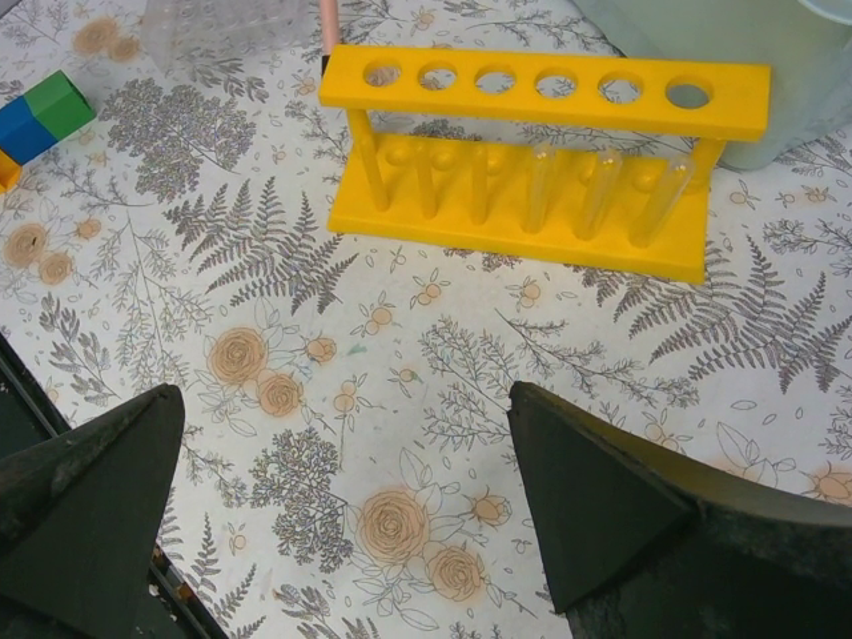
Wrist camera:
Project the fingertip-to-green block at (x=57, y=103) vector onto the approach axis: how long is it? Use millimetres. 354 mm
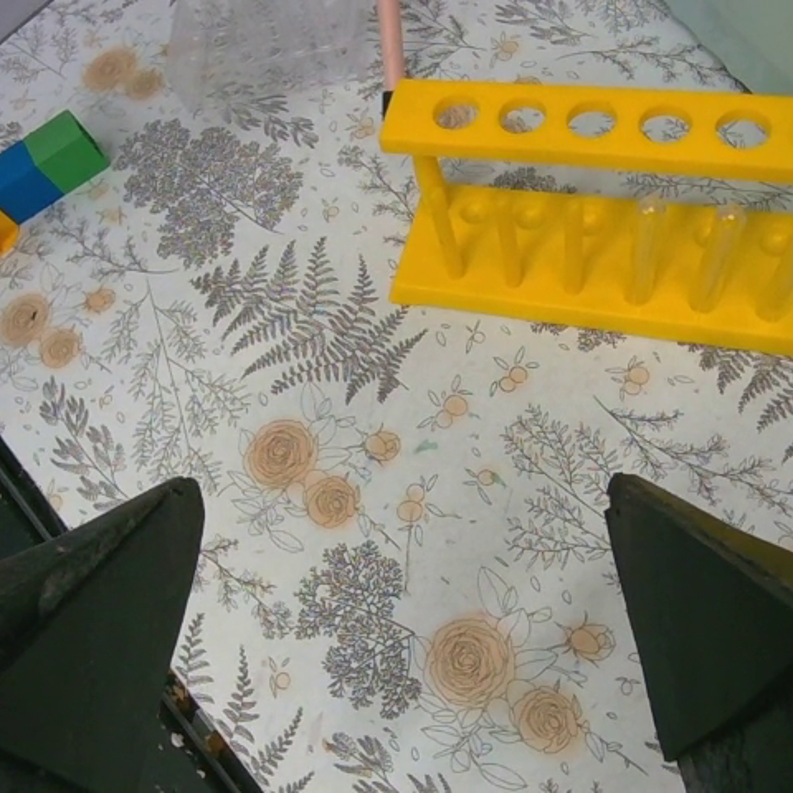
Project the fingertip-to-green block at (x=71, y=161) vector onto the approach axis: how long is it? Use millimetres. 358 mm
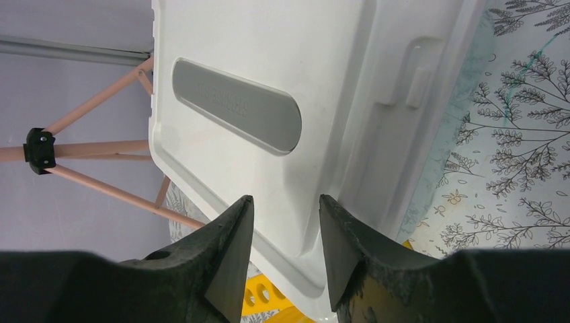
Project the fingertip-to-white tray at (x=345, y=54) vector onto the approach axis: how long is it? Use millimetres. 43 mm
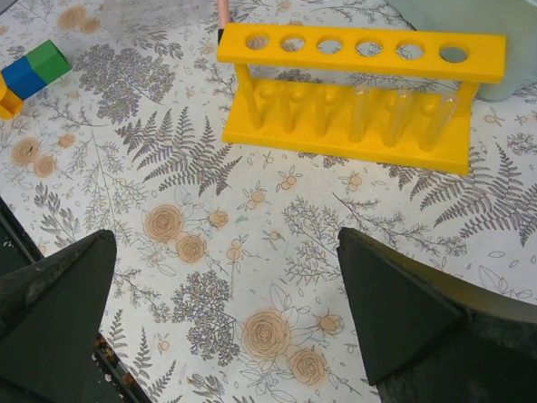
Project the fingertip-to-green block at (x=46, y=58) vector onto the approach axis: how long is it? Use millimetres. 359 mm
